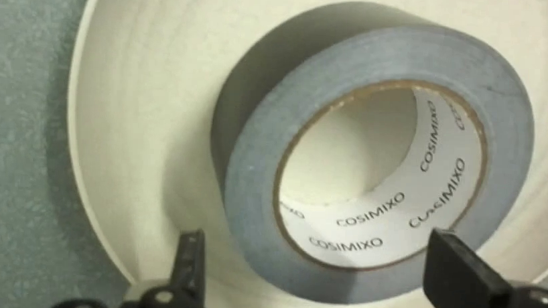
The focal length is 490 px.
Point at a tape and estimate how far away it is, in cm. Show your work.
Position in the image: (335, 250)
Opposite edges: (215, 107), (509, 209)
Span in pixels = √((509 - 215)² + (209 - 107)²) = 311 px
Real span ≈ 12.1 cm
Depth = focal length × real span / span in pixels = 490 × 12.1 / 311 = 19.1 cm
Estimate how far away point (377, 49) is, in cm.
15.0
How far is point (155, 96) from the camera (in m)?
0.200
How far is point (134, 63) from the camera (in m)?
0.189
